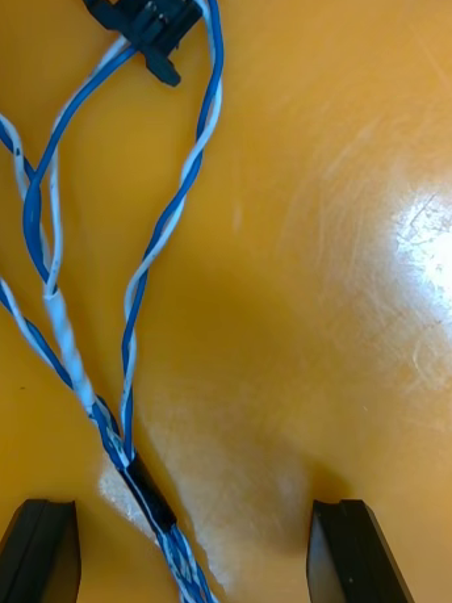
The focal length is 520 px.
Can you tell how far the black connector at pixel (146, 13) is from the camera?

6.3 cm

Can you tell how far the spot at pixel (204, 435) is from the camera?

9.6 cm

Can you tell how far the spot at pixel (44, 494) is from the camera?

9.8 cm

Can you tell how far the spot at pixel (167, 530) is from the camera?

10.0 cm

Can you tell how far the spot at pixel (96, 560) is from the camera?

10.6 cm

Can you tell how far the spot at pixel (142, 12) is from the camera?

6.3 cm

